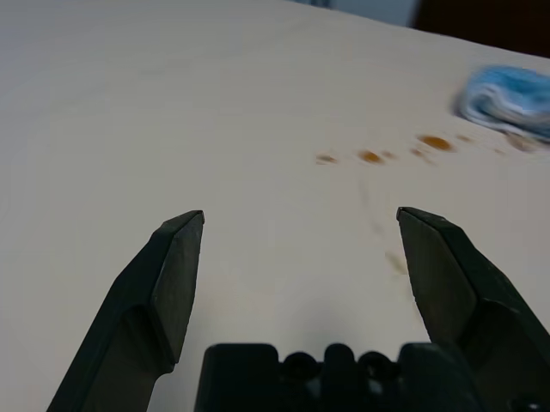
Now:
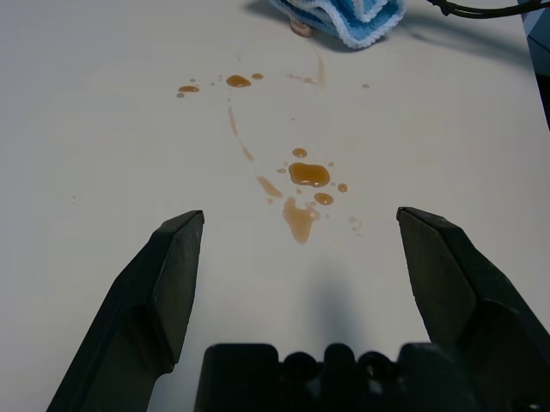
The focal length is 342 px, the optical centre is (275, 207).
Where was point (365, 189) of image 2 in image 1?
hidden
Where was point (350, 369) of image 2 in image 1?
on the gripper
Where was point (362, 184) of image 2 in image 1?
hidden
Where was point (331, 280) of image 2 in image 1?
hidden
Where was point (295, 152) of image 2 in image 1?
hidden
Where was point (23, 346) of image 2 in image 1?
hidden
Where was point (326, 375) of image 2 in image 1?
on the gripper
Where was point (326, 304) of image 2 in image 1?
hidden
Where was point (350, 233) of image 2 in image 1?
hidden
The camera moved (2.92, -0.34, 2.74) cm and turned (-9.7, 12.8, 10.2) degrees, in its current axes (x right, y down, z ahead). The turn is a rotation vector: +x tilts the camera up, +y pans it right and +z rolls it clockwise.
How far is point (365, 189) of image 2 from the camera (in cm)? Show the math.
Match in image 1: hidden, so can't triangulate
Depth ≈ 23.6 cm
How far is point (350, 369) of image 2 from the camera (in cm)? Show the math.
Match in image 1: it moves with the camera, so can't triangulate
Depth ≈ 6.1 cm
